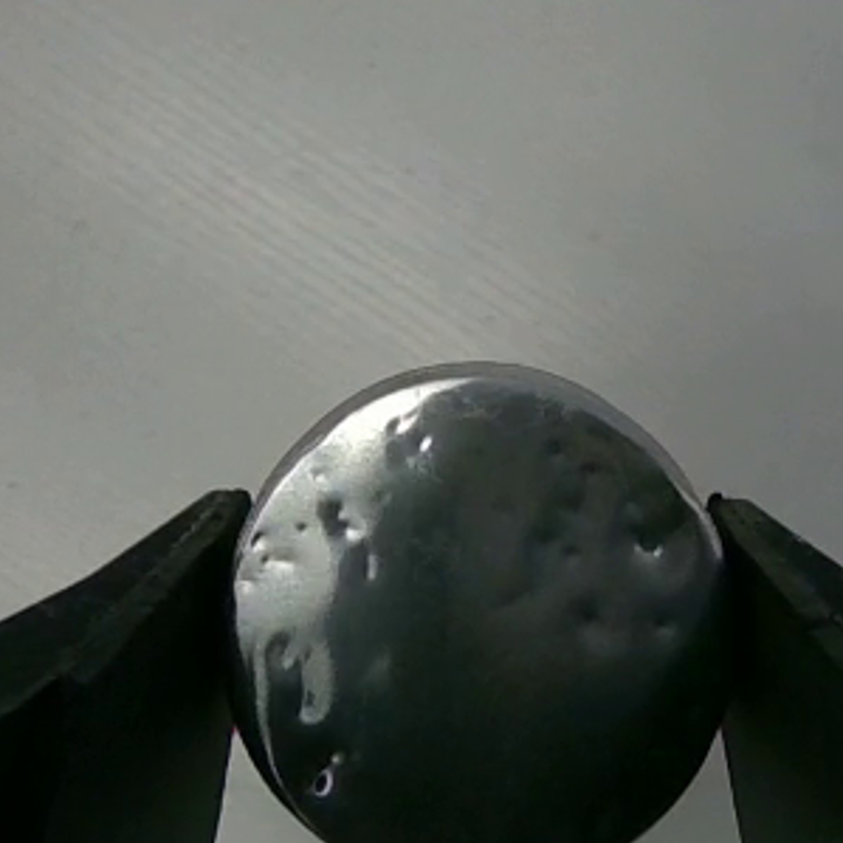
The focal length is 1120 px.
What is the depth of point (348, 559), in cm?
11.7
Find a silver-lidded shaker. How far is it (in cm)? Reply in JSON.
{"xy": [480, 663], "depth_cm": 11.5}
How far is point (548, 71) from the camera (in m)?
0.277
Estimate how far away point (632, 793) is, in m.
0.115
